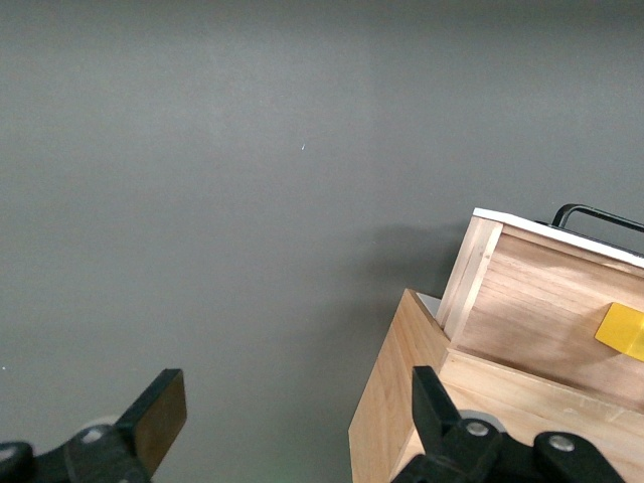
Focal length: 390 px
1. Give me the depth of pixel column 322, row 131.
Roughly 0.539 m.
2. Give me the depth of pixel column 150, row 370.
Roughly 0.610 m.
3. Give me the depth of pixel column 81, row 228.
Roughly 0.566 m.
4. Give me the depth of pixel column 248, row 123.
Roughly 0.537 m.
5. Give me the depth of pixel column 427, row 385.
Roughly 0.133 m.
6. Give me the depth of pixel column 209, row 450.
Roughly 0.638 m.
